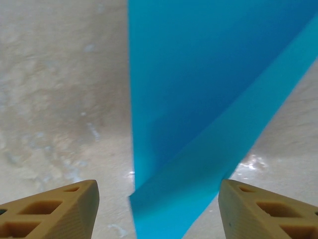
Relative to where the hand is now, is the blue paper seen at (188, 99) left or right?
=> I'd say right.
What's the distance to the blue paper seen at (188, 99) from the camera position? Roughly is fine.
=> I'd say 0.10 m.
